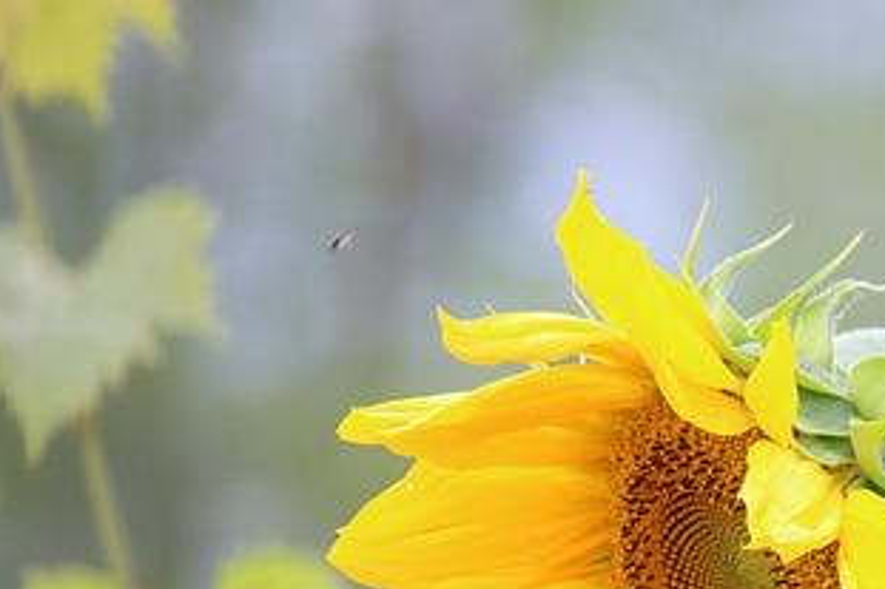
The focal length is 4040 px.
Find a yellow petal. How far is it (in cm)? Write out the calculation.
Location: (502, 414)
Edges: (340, 436), (653, 388)
Span in the image = √((653 − 340)² + (436 − 388)²) = 317 px
True span ≈ 8.0 cm
Distance = focal length × true span ÷ span in the image = 4040 × 8.0 ÷ 317 = 102.0 cm
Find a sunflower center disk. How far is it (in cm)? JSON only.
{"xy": [712, 587], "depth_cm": 105.7}
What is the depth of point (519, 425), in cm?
103.3
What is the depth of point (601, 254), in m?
0.953
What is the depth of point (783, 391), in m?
0.961
